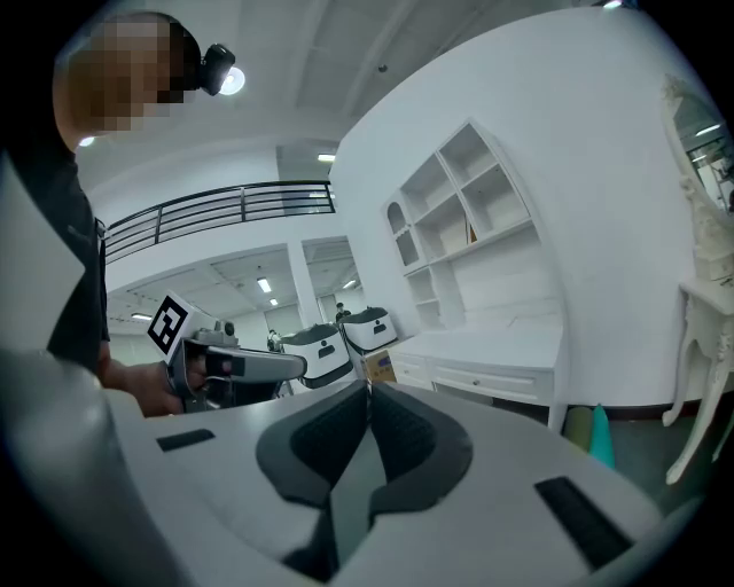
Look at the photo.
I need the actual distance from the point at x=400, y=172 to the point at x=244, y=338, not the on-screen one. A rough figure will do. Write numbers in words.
Nineteen feet
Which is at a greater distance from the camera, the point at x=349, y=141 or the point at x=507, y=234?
The point at x=349, y=141
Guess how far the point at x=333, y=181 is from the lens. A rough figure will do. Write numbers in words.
Ten feet
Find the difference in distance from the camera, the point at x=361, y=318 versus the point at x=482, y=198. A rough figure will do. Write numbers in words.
Three feet
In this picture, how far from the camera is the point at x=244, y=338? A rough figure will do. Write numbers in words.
Fifteen feet
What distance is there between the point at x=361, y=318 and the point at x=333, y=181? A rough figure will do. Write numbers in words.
Nine feet
